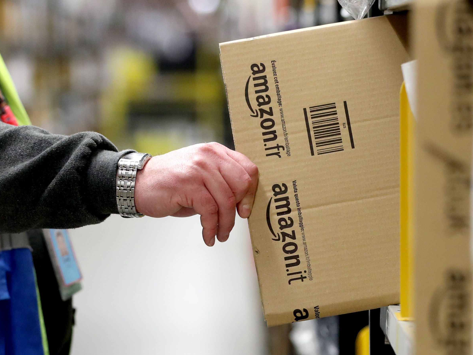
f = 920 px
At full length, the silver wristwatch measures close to 67 millimeters.
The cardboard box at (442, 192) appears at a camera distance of 654 millimeters.
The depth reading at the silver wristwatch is 952 millimeters.
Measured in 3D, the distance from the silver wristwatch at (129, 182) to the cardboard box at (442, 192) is 390 millimeters.
